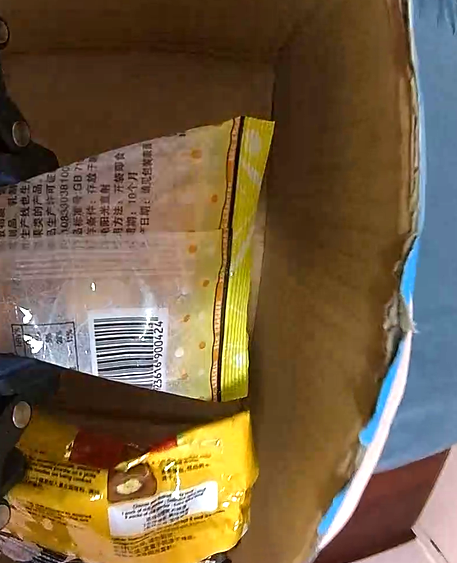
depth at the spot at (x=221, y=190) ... 8.9 cm
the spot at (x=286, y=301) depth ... 13.0 cm
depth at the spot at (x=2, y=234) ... 7.9 cm
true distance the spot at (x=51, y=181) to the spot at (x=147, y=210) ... 2.6 cm
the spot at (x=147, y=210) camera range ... 8.5 cm
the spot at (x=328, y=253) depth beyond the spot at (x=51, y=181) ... 2.3 cm
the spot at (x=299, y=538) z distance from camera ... 10.0 cm
